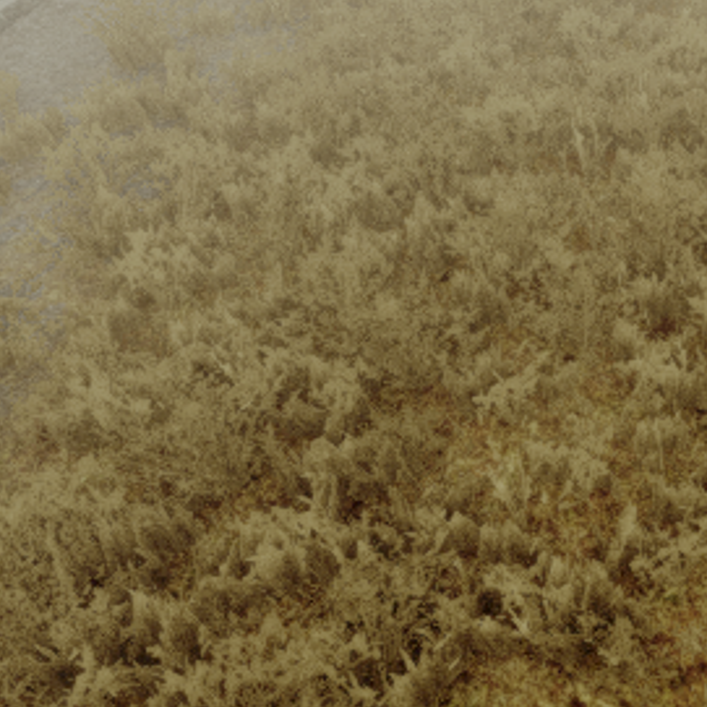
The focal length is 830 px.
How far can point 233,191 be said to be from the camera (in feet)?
20.0

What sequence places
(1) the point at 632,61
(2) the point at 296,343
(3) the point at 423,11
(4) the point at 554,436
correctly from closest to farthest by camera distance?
1. (4) the point at 554,436
2. (2) the point at 296,343
3. (1) the point at 632,61
4. (3) the point at 423,11

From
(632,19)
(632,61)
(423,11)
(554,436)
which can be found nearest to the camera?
(554,436)

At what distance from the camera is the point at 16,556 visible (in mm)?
4383

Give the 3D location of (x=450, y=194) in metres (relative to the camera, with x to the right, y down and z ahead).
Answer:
(0.68, -1.11, 5.75)

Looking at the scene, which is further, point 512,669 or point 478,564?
point 478,564

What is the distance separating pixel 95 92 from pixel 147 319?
2.95 m

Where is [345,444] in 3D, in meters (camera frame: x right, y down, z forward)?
(0.00, 0.41, 4.31)

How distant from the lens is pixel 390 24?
6.89 meters

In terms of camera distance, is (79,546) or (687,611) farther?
(79,546)

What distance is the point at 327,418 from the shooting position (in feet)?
14.8

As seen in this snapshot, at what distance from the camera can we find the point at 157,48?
7.85 metres

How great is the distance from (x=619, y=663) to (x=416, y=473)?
1373 millimetres

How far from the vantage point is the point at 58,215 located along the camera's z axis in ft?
21.8

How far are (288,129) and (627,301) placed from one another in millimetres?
3370

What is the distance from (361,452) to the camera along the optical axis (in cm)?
437

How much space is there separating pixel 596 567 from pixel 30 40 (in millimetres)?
8066

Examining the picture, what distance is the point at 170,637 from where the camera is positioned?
13.4 feet

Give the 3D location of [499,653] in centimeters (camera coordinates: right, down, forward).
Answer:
(66, 124, 382)

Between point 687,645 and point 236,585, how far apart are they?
6.49 ft

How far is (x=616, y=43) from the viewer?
6159mm

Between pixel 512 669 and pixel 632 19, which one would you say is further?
pixel 632 19

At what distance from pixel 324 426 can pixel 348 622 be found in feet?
3.53
